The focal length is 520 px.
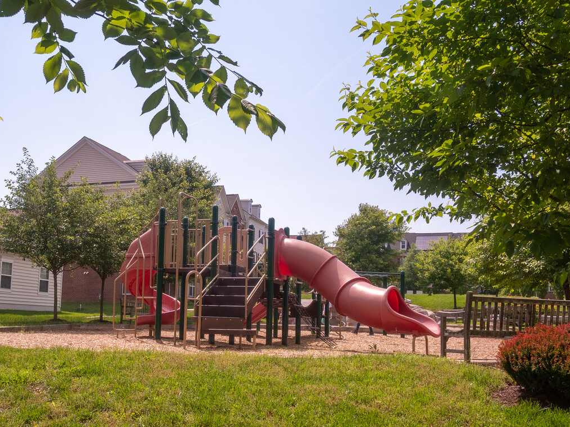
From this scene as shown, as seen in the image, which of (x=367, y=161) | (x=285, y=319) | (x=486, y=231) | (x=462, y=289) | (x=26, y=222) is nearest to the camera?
(x=486, y=231)

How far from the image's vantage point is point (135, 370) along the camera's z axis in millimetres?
6506

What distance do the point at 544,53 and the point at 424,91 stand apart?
2282 mm

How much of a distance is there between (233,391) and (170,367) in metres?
1.24

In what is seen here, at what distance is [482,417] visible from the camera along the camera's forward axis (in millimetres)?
5409

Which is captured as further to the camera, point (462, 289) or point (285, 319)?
point (462, 289)

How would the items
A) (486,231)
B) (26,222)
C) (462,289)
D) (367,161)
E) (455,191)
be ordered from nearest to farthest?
1. (486,231)
2. (455,191)
3. (367,161)
4. (26,222)
5. (462,289)

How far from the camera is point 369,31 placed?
662 cm

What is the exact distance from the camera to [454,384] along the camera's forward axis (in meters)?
6.41

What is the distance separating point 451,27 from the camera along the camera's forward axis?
5462 millimetres

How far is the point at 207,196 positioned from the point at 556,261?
19476mm

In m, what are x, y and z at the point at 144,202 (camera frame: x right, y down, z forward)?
(-6.72, -0.52, 24.47)

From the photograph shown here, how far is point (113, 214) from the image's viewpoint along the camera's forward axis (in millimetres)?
18295

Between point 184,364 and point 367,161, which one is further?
point 367,161

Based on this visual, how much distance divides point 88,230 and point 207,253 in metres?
4.98

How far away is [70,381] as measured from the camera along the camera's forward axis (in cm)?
615

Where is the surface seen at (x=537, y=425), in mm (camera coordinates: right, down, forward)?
(2534, 2125, 5217)

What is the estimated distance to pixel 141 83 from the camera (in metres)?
2.93

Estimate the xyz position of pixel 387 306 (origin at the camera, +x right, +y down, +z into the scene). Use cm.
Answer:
(208, 188, 1048)

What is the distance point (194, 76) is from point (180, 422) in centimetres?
372

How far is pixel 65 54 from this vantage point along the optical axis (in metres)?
3.28

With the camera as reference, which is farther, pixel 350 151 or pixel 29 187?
pixel 29 187

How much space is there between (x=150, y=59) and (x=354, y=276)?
30.8 feet
